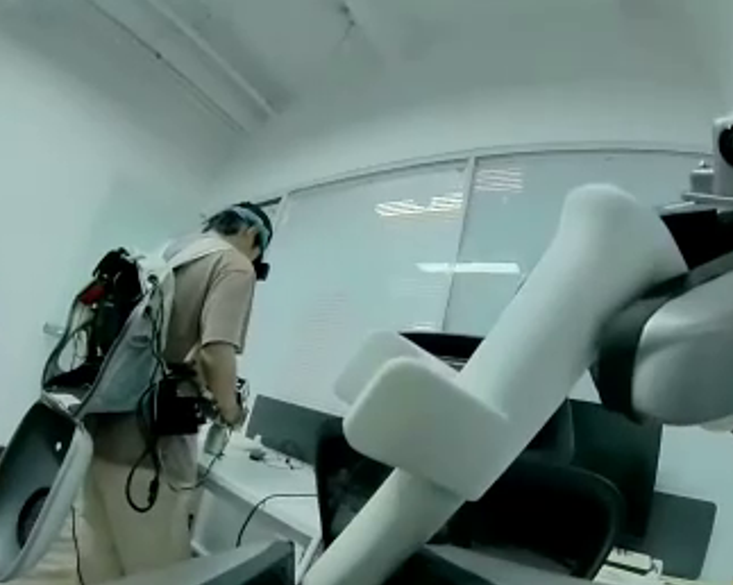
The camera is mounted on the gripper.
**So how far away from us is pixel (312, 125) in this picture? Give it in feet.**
About 8.8 ft from the camera.

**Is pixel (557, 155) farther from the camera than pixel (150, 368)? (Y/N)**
Y

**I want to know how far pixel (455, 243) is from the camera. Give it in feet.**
It's roughly 5.0 ft from the lens.

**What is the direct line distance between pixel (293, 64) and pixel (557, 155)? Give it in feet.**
Just about 8.4 ft.

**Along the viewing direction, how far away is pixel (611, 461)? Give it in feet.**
Somewhere near 2.5 ft.

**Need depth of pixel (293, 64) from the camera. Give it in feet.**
Roughly 9.8 ft from the viewpoint.

